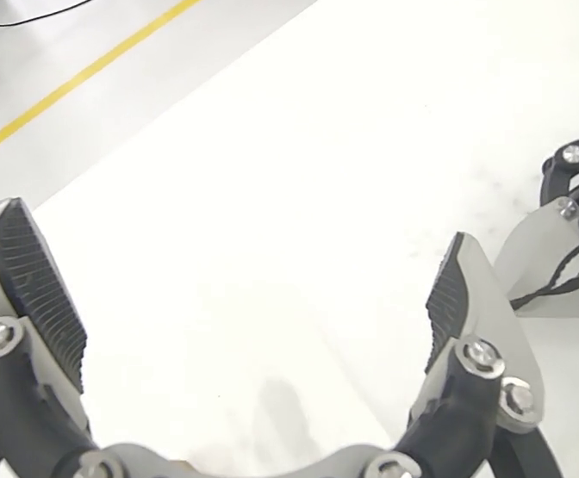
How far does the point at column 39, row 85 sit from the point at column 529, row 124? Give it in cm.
211.5 cm
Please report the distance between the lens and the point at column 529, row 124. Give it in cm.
33.0 cm
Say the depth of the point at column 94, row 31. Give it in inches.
76.5 in
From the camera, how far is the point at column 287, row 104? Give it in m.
0.395 m
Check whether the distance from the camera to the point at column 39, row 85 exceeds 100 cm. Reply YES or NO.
YES
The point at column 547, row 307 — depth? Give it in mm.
179 mm
